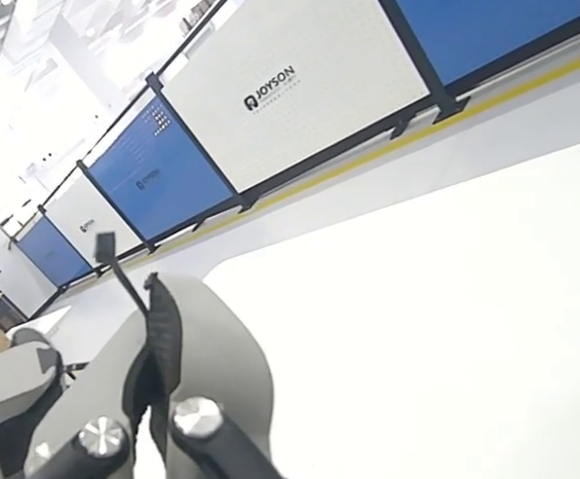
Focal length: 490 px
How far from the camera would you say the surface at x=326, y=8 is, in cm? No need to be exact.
Its depth is about 251 centimeters.
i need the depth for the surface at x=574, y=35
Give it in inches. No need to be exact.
Somewhere near 91 inches.
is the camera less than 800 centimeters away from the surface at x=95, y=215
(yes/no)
Yes
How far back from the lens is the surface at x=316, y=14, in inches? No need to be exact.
Its depth is about 100 inches.
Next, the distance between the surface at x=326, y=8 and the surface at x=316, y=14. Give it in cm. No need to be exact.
Somewhere around 5 centimeters.
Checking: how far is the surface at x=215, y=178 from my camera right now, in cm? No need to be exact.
That's 342 centimeters.
